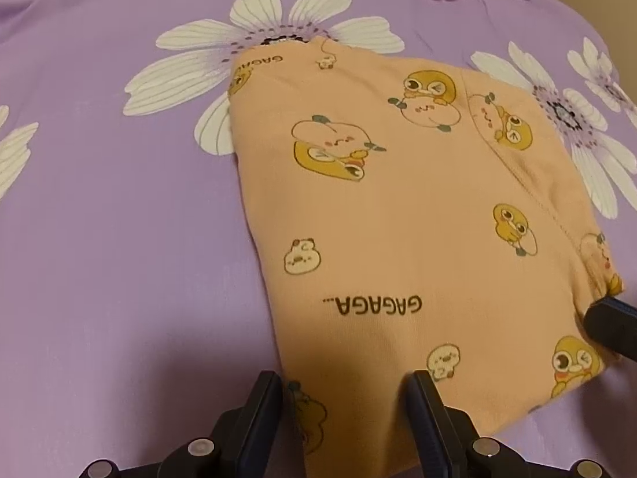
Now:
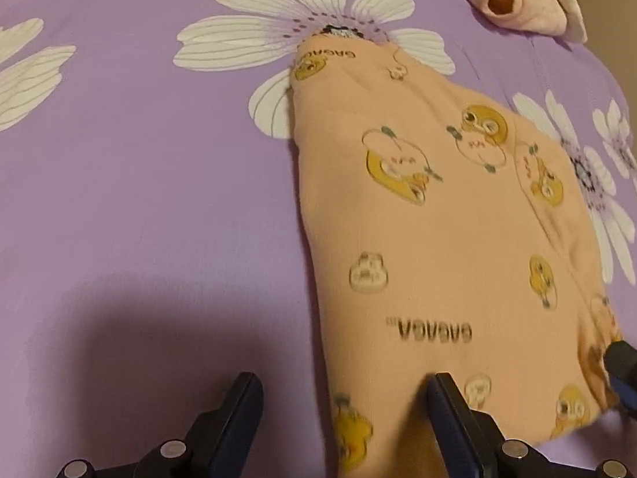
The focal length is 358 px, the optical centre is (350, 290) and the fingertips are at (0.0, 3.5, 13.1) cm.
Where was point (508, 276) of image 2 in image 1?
[470, 231]
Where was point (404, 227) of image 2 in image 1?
[339, 205]
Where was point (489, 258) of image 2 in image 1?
[443, 214]
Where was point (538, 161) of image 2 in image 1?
[498, 108]
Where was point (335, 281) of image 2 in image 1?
[274, 272]
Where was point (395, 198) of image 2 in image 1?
[328, 180]
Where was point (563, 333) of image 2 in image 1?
[548, 280]
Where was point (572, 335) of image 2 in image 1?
[562, 281]
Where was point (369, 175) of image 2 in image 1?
[298, 164]
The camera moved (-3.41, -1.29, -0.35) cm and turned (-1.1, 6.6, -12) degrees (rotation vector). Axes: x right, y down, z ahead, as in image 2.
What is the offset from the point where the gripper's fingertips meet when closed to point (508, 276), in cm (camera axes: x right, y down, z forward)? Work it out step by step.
Match in image 1: (470, 231)
Lens distortion: too large to triangulate
Depth by eye ≈ 15.2 cm
Right of the camera ≈ 7.2 cm
Down from the camera ≈ -0.6 cm
From the fingertips = (right, down, depth) - fingertips = (7.2, -0.6, 15.2) - (0.0, 3.5, 13.1) = (7.2, -4.1, 2.1) cm
Would the fingertips close on that exact spot? no
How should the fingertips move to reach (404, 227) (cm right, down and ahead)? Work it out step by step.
Match in image 1: (339, 205)
Lens distortion: small
Without the rotation = (339, 205) rotated by (1.1, -6.6, 12) degrees = (317, 192)
Shift in x = 317 - 404 = -87 px
Pixels from centre = 317 - 350 = -33 px
Depth = (focal length * move right - pixels from centre * move ahead) / shift = (358 * (-3.41) - (-33) * (-0.35)) / (-87) = (-1220.78 - 11.55) / (-87) = -1232.33 / (-87) = 14.2 cm
Right of the camera = (x - centre x) * depth / focal length = (404 - 350) * 14.2 / 358 = 2.1 cm
Down from the camera = (y - centre y) * depth / focal length = (227 - 290) * 14.2 / 358 = -2.5 cm
From the fingertips = (right, down, depth) - fingertips = (2.1, -2.5, 14.2) - (0.0, 3.5, 13.1) = (2.1, -6.0, 1.1) cm
Would the fingertips close on that exact spot? no
